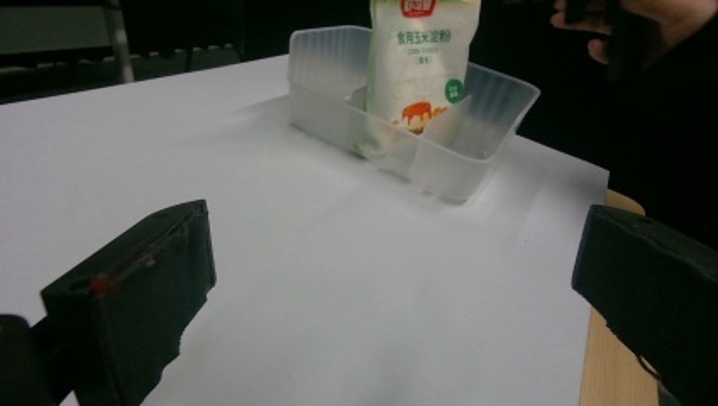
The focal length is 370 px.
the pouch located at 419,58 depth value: 344mm
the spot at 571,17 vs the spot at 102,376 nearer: the spot at 102,376
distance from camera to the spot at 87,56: 1921mm
